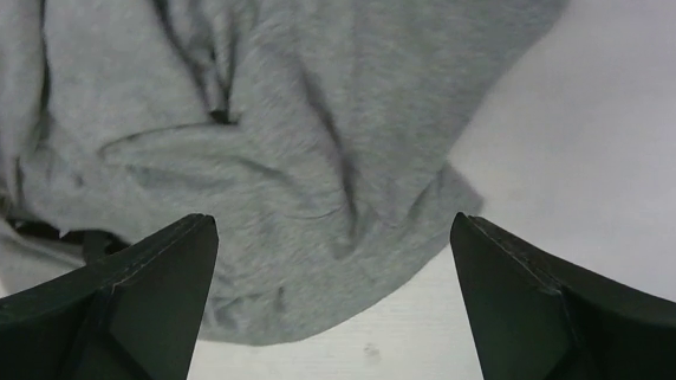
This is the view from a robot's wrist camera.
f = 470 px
does the tool need to go right to center on the grey cloth near <267, 55>
Write 1 for yes and 0 for no. -> 0
I'd like the distance from the camera to the grey cloth near <267, 55>. -> 23.5 centimetres.
